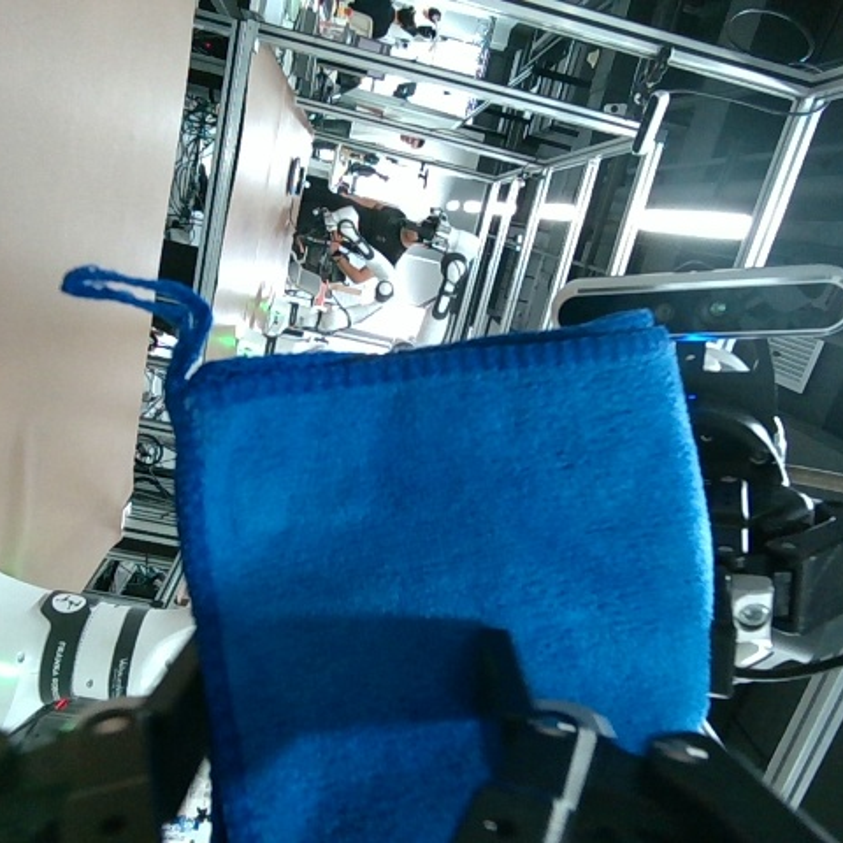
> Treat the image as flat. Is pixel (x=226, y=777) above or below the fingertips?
below
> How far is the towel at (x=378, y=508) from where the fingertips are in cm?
5.4 cm
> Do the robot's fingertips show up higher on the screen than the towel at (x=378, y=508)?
no
